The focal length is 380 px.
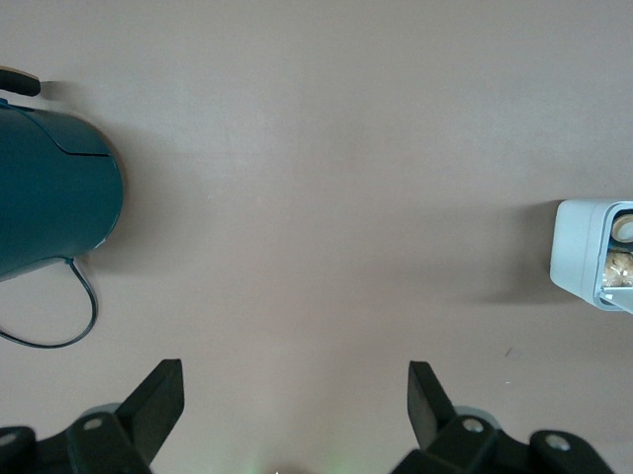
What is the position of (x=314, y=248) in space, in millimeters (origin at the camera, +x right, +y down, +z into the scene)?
(-9, 12, 630)

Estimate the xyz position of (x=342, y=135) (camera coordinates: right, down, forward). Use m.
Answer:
(0.036, -0.165, 0.597)

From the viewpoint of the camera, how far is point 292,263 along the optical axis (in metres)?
0.64

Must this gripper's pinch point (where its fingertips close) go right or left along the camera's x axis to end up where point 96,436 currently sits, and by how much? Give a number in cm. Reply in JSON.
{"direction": "left", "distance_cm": 4.8}

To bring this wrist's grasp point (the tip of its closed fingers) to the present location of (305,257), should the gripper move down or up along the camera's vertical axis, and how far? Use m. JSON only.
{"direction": "up", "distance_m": 0.036}

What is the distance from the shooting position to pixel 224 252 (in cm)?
63.3

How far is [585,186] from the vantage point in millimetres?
606

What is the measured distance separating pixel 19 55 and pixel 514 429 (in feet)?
3.37

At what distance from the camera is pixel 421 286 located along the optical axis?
0.64 metres

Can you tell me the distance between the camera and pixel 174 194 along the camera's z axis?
0.62 meters

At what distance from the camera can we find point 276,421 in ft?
2.26

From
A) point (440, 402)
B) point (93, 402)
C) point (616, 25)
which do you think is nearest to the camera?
point (440, 402)

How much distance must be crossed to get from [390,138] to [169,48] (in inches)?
14.27

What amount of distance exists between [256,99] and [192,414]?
55.8 cm

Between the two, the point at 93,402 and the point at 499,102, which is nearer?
the point at 499,102

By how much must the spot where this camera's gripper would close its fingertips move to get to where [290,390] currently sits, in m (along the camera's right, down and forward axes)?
(-0.042, 0.203, 0.513)

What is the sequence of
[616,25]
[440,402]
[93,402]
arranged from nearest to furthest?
1. [440,402]
2. [616,25]
3. [93,402]

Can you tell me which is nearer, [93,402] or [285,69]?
[285,69]

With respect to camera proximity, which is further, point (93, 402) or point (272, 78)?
point (93, 402)

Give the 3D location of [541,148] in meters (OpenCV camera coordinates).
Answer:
(0.348, -0.146, 0.597)

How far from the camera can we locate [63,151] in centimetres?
49.4

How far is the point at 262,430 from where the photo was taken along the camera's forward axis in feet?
2.27

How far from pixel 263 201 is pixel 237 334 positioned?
0.765 ft

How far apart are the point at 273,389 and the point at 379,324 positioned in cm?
22.1

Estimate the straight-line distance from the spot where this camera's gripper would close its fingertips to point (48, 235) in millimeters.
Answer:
449

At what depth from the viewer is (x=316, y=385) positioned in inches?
26.58

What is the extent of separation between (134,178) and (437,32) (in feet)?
1.71
